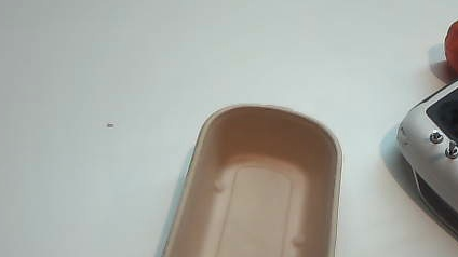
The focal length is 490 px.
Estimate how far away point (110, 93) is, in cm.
44.8
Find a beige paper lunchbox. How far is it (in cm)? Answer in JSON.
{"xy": [256, 215], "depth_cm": 39.7}
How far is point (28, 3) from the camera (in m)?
0.498
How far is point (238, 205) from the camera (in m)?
0.399
